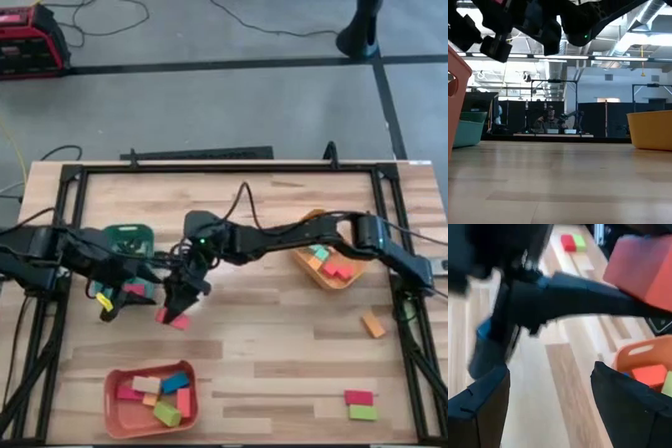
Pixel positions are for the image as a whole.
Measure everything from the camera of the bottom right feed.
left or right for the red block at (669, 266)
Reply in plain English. Horizontally, the red block at (669, 266) is offset from the gripper to the right.
